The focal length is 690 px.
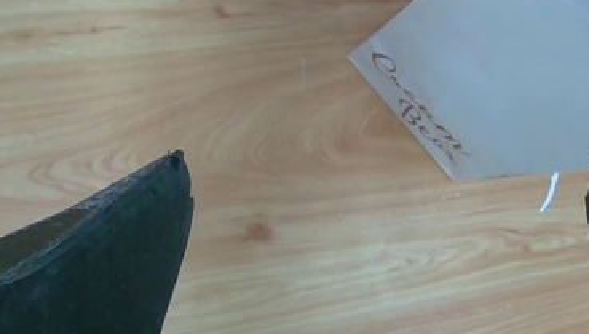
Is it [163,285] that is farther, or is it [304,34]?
[304,34]

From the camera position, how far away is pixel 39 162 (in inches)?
16.63

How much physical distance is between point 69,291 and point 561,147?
0.852 ft

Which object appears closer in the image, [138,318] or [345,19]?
[138,318]

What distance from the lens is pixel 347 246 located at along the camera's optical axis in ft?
1.483

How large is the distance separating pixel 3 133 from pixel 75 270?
13.71 inches

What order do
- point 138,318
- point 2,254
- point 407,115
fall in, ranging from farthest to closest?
point 407,115, point 138,318, point 2,254

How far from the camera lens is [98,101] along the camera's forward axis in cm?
43.1

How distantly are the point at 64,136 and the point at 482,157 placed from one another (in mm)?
244

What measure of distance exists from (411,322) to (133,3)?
0.880 ft

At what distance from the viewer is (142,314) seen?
12.8 centimetres

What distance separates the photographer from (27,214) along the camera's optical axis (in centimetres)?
42.0

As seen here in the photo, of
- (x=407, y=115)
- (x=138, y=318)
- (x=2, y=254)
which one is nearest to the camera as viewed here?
(x=2, y=254)

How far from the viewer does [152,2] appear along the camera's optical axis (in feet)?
1.443

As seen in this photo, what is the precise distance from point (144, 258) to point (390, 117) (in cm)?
35.1

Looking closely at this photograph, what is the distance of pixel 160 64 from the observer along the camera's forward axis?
17.26 inches

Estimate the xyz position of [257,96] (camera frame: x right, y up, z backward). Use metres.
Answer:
(-0.022, 0.045, -0.448)

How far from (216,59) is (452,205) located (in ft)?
0.604

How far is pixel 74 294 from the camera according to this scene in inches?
3.96

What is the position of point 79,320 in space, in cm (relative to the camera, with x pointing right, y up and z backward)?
(-2.9, -2.1, -10.3)

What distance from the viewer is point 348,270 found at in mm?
451

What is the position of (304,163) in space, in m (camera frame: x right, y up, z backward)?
(0.008, 0.003, -0.450)

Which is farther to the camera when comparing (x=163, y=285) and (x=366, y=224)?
(x=366, y=224)
